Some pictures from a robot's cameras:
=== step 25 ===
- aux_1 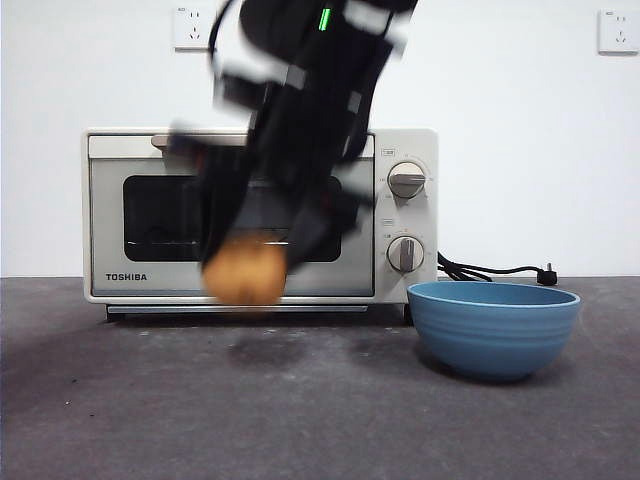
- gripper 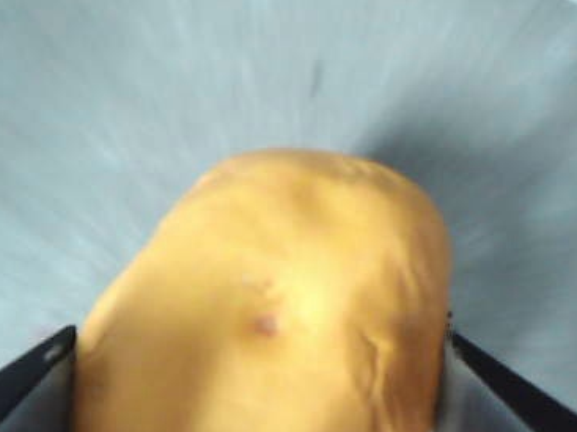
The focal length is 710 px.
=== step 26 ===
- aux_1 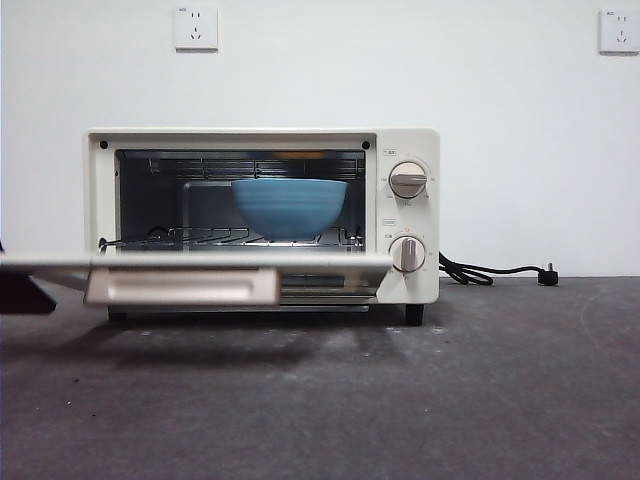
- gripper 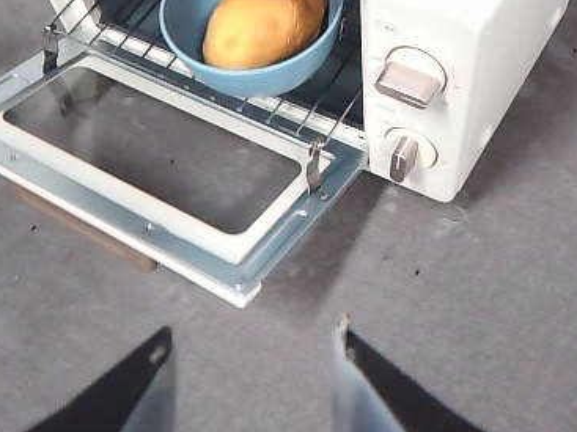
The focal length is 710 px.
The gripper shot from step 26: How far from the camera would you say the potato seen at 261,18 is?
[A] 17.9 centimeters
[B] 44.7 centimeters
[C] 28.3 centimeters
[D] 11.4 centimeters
B
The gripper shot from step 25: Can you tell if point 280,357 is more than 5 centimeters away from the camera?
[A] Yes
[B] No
A
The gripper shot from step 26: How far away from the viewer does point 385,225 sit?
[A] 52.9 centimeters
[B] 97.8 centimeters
A
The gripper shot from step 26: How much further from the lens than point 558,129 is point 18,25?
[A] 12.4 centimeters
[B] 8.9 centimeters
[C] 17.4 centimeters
A
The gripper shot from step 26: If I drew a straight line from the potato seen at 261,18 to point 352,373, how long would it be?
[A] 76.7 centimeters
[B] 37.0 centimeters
B
